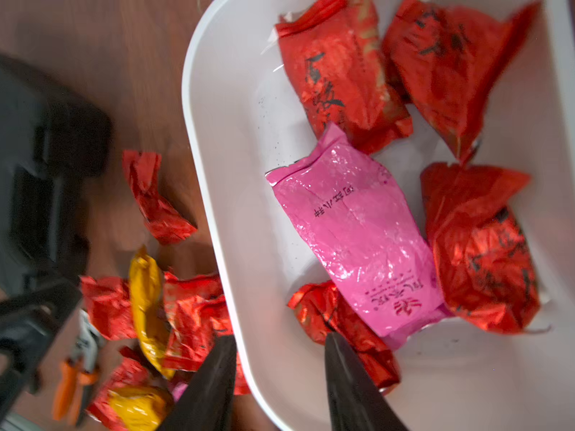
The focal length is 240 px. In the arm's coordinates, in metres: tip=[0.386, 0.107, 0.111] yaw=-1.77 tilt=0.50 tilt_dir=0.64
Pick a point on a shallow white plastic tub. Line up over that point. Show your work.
Shallow white plastic tub: pixel (484, 382)
Spot straight below the gripper: (333, 265)
Offset right in the image ~ 0.101 m
Offset up in the image ~ -0.060 m
Image right, in the arm's axes = (cos(yaw), sin(yaw)) = (cos(-1.77), sin(-1.77)) = (-0.198, -0.980)
Image up, in the arm's axes = (-sin(yaw), cos(yaw)) = (0.980, -0.198)
Move = offset right * image right + offset up * image up = 0.101 * (-0.198, -0.980) + (-0.060) * (0.980, -0.198) = (-0.079, -0.087) m
Target = tip + move = (0.386, 0.107) + (-0.079, -0.087) = (0.307, 0.020) m
Distance to move = sqrt((-0.079)**2 + (-0.087)**2) = 0.118 m
Lined up to begin with (within 0.02 m)? 0.118 >= 0.02, so no
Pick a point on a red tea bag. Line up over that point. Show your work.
Red tea bag: pixel (486, 274)
Spot straight below the gripper: (333, 265)
Offset right in the image ~ 0.081 m
Offset up in the image ~ 0.020 m (measured in the arm's xy plane; from this camera angle, the point appears below the landing spot)
Image right, in the arm's axes = (cos(yaw), sin(yaw)) = (cos(-1.77), sin(-1.77)) = (-0.198, -0.980)
Image up, in the arm's axes = (-sin(yaw), cos(yaw)) = (0.980, -0.198)
Move = offset right * image right + offset up * image up = 0.081 * (-0.198, -0.980) + 0.020 * (0.980, -0.198) = (0.004, -0.083) m
Target = tip + move = (0.386, 0.107) + (0.004, -0.083) = (0.390, 0.024) m
Distance to move = sqrt(0.004**2 + (-0.083)**2) = 0.083 m
Lined up to begin with (within 0.02 m)? 0.083 >= 0.02, so no
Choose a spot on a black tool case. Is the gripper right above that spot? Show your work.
Black tool case: pixel (28, 133)
Spot straight below the gripper: (333, 265)
Offset right in the image ~ -0.267 m
Offset up in the image ~ 0.097 m
Image right, in the arm's axes = (cos(yaw), sin(yaw)) = (cos(-1.77), sin(-1.77)) = (-0.198, -0.980)
Image up, in the arm's axes = (-sin(yaw), cos(yaw)) = (0.980, -0.198)
Move = offset right * image right + offset up * image up = -0.267 * (-0.198, -0.980) + 0.097 * (0.980, -0.198) = (0.148, 0.242) m
Target = tip + move = (0.386, 0.107) + (0.148, 0.242) = (0.534, 0.349) m
Distance to move = sqrt(0.148**2 + 0.242**2) = 0.284 m
Lined up (within 0.02 m)? 0.284 >= 0.02, so no
